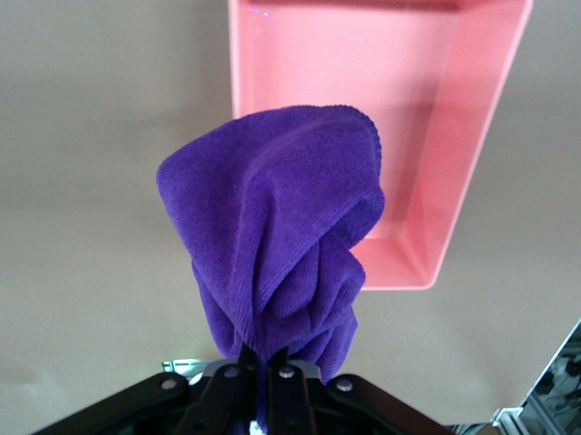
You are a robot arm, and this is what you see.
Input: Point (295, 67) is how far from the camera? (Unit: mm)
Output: 386 mm
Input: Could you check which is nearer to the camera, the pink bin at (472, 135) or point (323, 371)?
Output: point (323, 371)
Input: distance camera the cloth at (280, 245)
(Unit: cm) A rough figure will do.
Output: 13 cm
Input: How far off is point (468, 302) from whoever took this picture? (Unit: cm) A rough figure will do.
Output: 61 cm
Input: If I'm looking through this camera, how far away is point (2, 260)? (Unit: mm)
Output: 492 mm
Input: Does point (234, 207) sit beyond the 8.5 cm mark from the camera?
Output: yes
